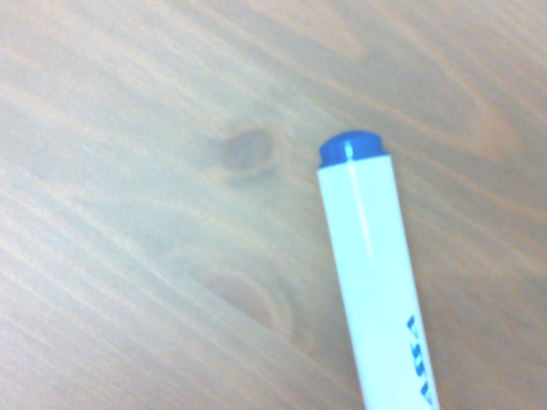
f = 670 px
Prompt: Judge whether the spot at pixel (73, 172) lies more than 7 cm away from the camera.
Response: Yes.

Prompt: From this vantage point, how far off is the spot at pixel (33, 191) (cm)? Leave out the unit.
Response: 14.0

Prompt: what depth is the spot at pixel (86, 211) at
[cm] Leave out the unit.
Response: 14.1

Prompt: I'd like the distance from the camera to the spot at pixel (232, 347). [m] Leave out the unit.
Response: 0.143

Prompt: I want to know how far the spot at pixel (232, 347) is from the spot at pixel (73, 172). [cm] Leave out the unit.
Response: 5.0

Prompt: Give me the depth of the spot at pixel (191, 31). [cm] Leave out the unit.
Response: 14.3

